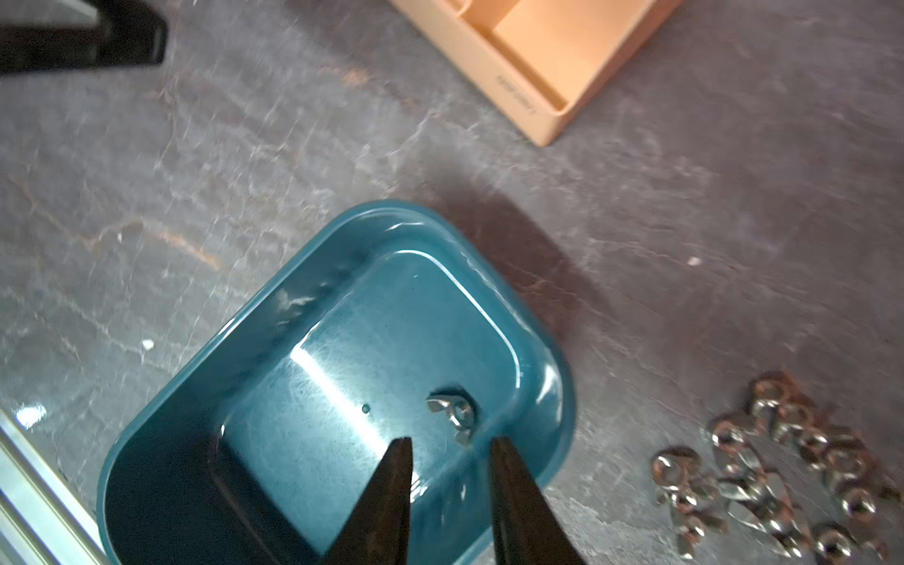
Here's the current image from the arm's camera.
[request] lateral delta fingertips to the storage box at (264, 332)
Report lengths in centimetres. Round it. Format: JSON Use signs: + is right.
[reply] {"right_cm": -11}
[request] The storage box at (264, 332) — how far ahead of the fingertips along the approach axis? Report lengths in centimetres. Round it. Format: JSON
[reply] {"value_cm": 10}
